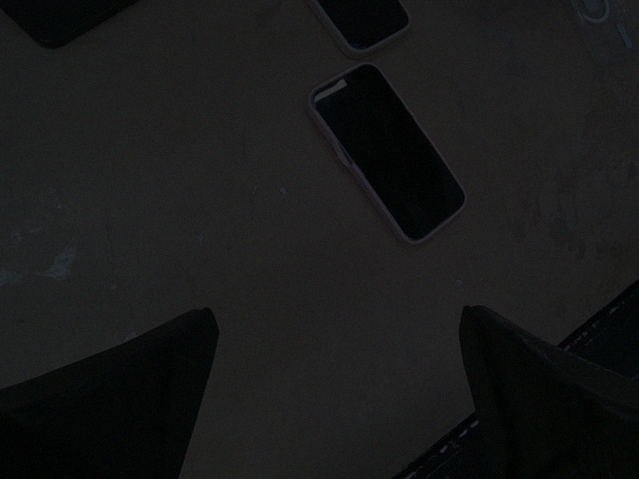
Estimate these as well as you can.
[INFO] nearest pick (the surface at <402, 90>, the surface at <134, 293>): The surface at <134, 293>
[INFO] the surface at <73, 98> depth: 32 cm
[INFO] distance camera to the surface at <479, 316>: 13 cm
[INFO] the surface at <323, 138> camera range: 35 cm
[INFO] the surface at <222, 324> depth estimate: 31 cm
